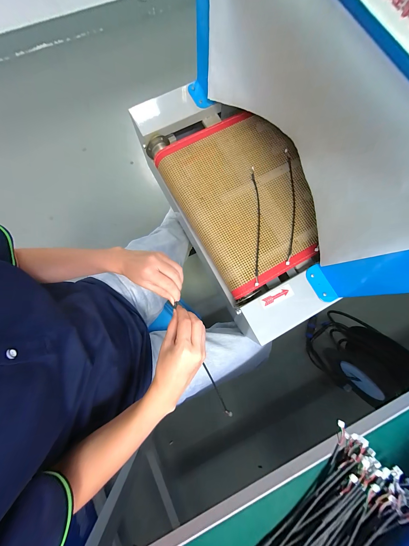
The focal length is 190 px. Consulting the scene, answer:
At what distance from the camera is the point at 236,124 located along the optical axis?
479 millimetres

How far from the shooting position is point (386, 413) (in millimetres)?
256

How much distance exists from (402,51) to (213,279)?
0.923 m

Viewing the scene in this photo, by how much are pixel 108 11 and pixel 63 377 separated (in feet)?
7.474

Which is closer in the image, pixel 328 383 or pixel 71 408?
pixel 71 408

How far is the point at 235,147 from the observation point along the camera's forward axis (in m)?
0.464

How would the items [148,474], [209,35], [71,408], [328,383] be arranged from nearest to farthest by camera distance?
[71,408], [209,35], [148,474], [328,383]

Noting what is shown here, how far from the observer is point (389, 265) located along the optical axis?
0.260 meters

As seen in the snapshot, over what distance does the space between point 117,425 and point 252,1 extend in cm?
61.9

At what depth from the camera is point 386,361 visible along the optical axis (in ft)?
2.273

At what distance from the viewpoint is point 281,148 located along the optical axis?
46.4 cm

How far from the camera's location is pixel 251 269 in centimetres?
41.3

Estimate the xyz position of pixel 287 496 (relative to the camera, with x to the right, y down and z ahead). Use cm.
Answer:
(9.9, 26.5, 22.9)

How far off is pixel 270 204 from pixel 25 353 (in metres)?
0.492

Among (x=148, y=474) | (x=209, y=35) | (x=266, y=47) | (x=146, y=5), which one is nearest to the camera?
(x=266, y=47)

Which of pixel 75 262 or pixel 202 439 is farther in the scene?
pixel 202 439

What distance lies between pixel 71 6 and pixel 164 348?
2469mm

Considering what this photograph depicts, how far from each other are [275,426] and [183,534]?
35.75 inches

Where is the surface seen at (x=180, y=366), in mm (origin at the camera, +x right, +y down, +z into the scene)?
(-30, 121, 249)

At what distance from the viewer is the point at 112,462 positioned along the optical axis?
0.836 ft

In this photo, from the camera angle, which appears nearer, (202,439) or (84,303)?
(84,303)

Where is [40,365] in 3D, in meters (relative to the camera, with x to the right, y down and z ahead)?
(-0.205, 0.115, 0.241)

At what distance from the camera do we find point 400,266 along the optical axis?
24.9 cm
